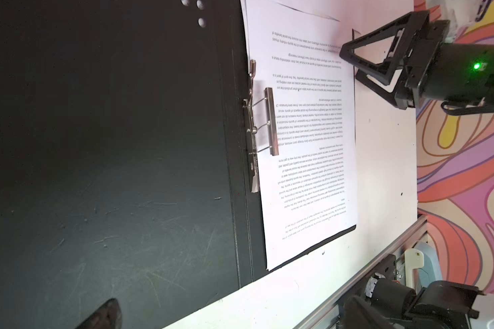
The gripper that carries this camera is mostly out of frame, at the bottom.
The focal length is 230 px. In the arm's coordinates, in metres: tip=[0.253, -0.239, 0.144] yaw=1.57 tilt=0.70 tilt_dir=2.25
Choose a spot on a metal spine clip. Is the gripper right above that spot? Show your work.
Metal spine clip: pixel (252, 148)
Spot straight below the gripper: (147, 238)
Offset right in the picture ~ 0.117 m
Offset up in the picture ~ 0.081 m
Picture right, in the arm's axes = (cos(yaw), sin(yaw)) = (cos(1.57), sin(1.57)) = (0.001, 1.000)
Picture up, in the arm's axes = (-sin(yaw), cos(yaw)) = (-1.000, 0.001)
Move = offset right * picture right + offset up * picture up = 0.117 * (0.001, 1.000) + 0.081 * (-1.000, 0.001) = (-0.081, 0.117) m
Goal = tip + move = (0.253, -0.239) + (-0.081, 0.117) = (0.172, -0.122) m
Length of the move = sqrt((-0.081)**2 + 0.117**2) = 0.142 m
Lined up (within 0.02 m)? 0.142 >= 0.02, so no
